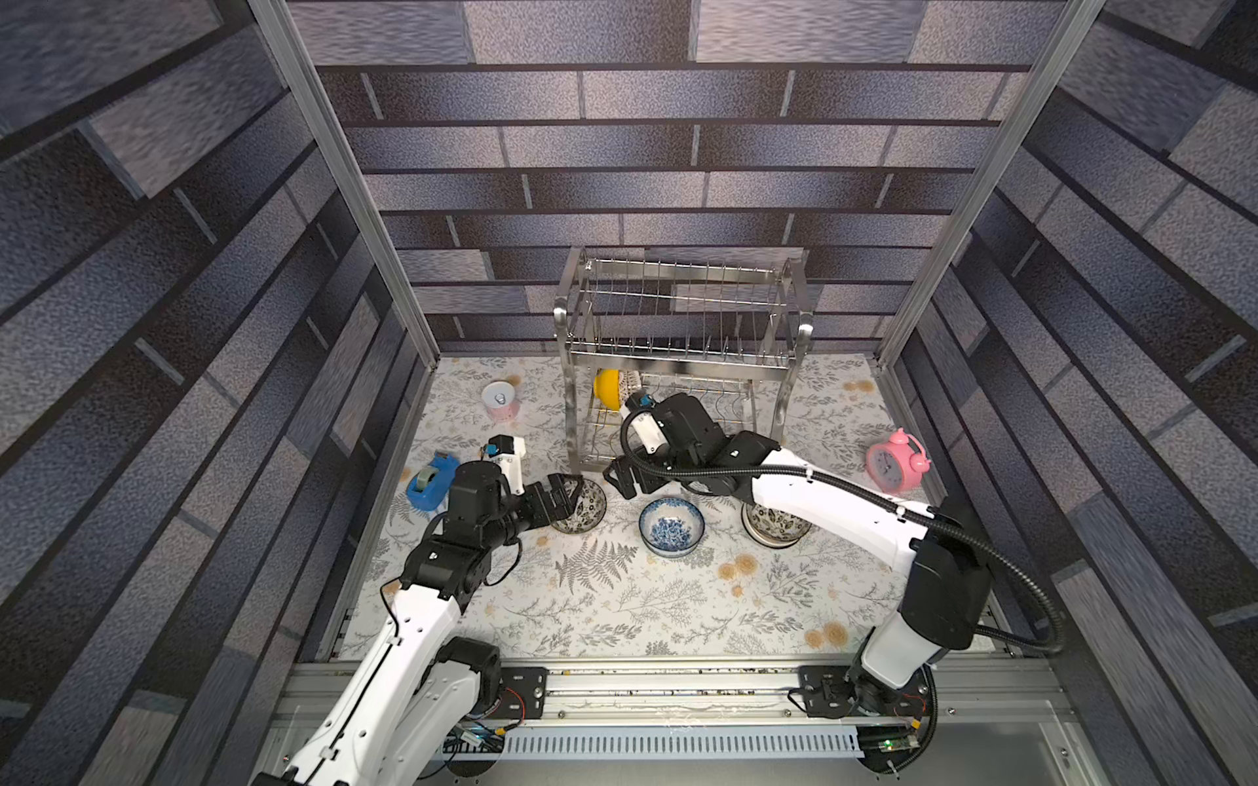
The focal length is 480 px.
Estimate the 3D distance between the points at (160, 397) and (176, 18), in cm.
45.7
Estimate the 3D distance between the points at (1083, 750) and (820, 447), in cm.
60.5
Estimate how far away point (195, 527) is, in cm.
59.8
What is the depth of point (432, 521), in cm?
59.0
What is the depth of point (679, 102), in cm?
83.1
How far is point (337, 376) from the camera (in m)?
0.888
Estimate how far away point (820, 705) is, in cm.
73.9
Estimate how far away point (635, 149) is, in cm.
88.8
